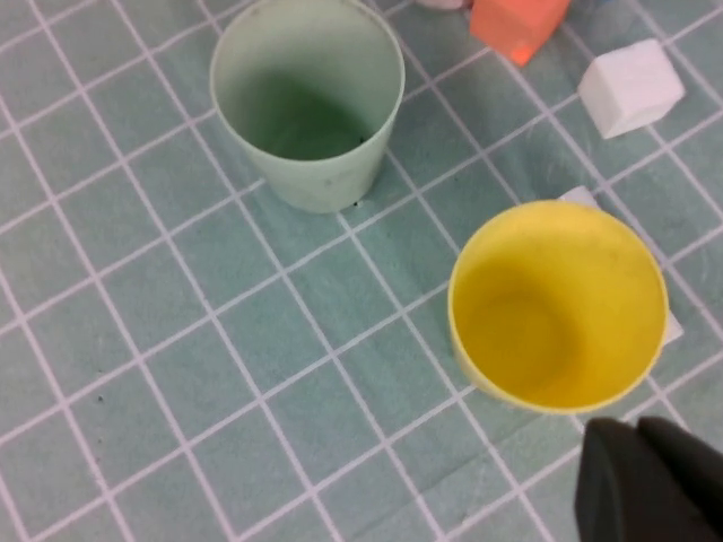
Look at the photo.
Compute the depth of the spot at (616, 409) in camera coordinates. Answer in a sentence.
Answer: The spot at (616, 409) is at a depth of 32.5 cm.
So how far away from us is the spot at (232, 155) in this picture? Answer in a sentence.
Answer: The spot at (232, 155) sits 36.1 cm from the camera.
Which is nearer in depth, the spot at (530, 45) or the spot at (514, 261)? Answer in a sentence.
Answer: In the comparison between the spot at (530, 45) and the spot at (514, 261), the closer to the camera is the spot at (514, 261).
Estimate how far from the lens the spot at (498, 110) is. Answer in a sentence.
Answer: In camera coordinates, the spot at (498, 110) has a depth of 36.9 cm.
